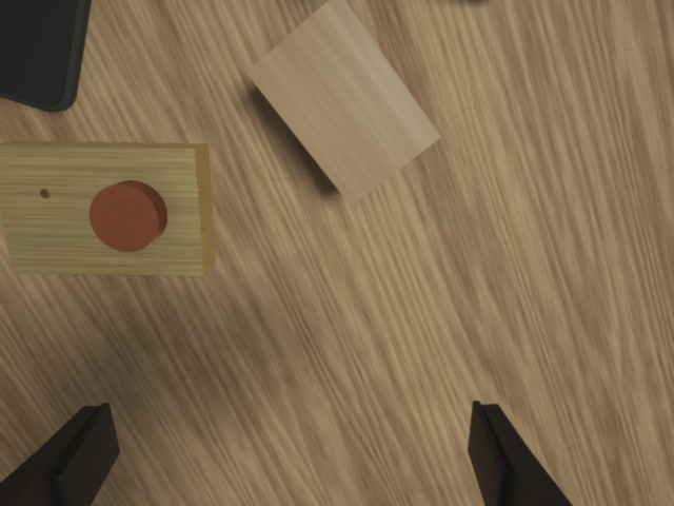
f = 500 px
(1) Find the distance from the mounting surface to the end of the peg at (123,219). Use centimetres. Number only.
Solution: 1.1
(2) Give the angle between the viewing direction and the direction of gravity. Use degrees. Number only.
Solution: 17
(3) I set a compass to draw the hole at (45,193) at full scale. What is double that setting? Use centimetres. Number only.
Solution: 0.4
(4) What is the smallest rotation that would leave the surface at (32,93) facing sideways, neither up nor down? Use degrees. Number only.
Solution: 90
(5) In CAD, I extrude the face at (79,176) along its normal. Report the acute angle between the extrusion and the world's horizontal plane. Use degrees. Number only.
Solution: 90
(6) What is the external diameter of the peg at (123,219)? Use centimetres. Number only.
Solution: 2.9
